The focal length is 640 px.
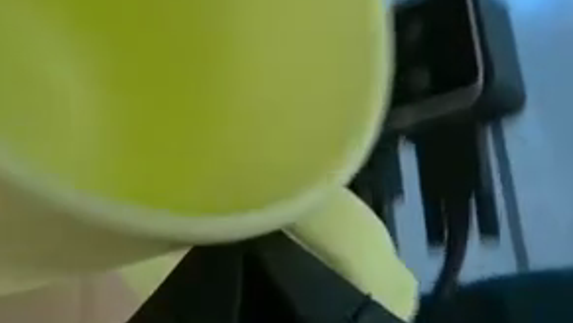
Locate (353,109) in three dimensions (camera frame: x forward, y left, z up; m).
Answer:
(0.101, -0.010, 0.008)

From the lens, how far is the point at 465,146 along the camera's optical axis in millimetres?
215

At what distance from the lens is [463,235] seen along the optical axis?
21.5cm

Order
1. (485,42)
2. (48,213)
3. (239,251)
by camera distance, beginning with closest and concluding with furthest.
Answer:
(48,213) → (239,251) → (485,42)

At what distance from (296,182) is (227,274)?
21 millimetres

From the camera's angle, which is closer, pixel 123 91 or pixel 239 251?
pixel 239 251

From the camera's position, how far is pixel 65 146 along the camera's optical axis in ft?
0.48

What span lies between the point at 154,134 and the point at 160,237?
0.236ft

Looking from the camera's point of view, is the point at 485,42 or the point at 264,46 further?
the point at 485,42

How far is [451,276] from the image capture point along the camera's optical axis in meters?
0.22

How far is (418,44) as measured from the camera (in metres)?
0.22

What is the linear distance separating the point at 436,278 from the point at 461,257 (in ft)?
0.04

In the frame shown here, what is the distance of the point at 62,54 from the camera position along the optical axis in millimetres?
149

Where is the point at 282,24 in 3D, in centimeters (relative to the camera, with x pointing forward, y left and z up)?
(12.1, 0.1, 2.6)

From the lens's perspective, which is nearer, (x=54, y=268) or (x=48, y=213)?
(x=48, y=213)

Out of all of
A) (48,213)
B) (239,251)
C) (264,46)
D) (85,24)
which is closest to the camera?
(48,213)

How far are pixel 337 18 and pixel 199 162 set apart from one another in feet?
0.13

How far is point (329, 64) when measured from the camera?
0.11 metres

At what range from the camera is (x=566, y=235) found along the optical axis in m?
2.27

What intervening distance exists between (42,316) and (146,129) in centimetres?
5.1

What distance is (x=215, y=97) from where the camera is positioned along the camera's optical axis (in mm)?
131

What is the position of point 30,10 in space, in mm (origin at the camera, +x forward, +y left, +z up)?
(144, 61, 36)
